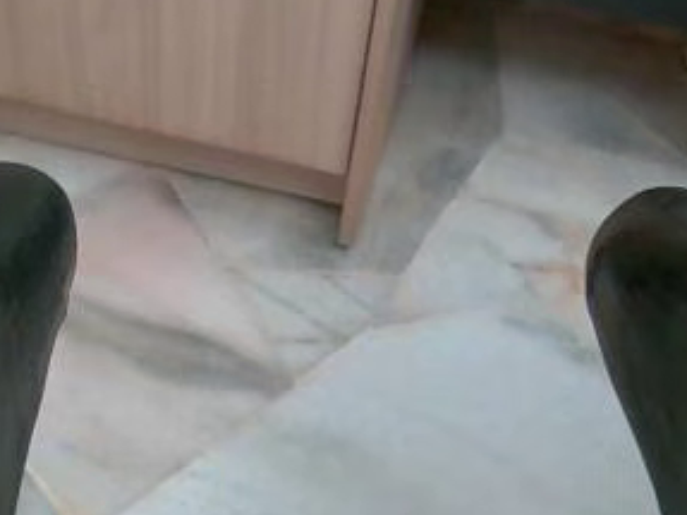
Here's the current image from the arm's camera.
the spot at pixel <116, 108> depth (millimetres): 900
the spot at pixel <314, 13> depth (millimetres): 792
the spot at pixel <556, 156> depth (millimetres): 1115
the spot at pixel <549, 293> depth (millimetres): 952
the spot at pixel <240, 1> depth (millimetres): 797
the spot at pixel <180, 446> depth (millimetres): 773
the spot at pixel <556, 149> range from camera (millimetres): 1123
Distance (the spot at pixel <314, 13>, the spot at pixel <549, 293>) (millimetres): 359
